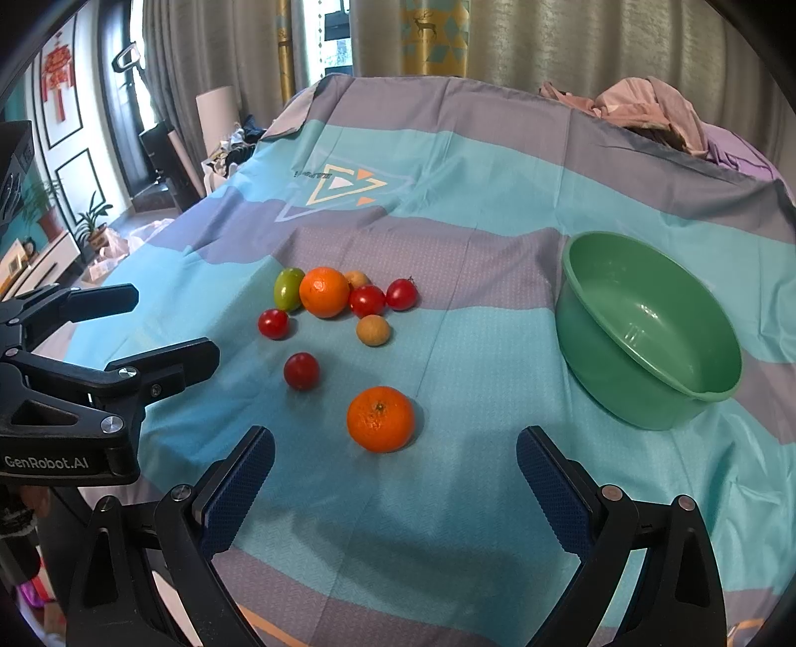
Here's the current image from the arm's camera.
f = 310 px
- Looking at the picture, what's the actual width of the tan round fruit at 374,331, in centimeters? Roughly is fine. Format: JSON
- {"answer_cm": 3}
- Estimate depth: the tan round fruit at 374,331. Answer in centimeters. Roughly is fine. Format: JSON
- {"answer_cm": 24}
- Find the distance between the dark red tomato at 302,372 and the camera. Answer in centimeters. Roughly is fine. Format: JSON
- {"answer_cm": 21}
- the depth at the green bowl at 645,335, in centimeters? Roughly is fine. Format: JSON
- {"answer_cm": 25}
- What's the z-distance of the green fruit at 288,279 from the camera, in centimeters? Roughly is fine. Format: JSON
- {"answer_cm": 27}
